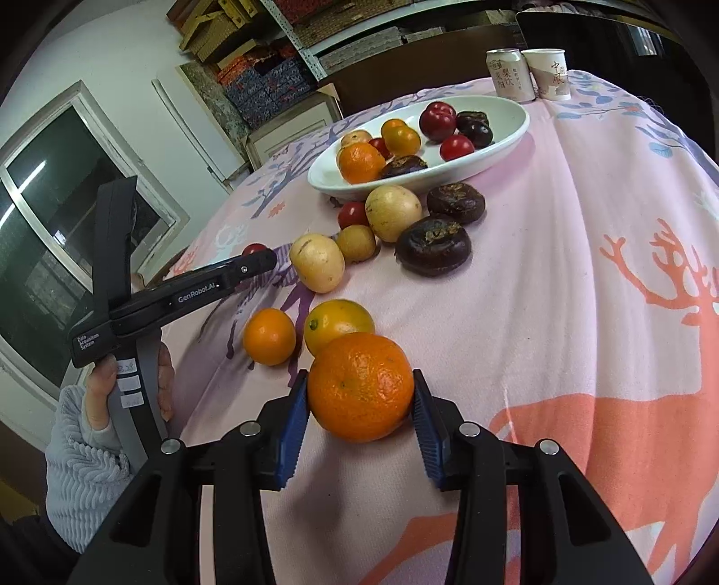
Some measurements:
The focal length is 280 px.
> What distance is the spot at column 505, row 402 from the camera at (cm)?
10.2 cm
> What distance is the spot at column 268, row 385 from the camera at (cm)?
17.4 cm
> What distance is the spot at column 233, row 202 from the camera at (cm)?
52.3 cm
> What distance is the spot at column 472, row 91 from the camera at (cm)?
37.2 cm
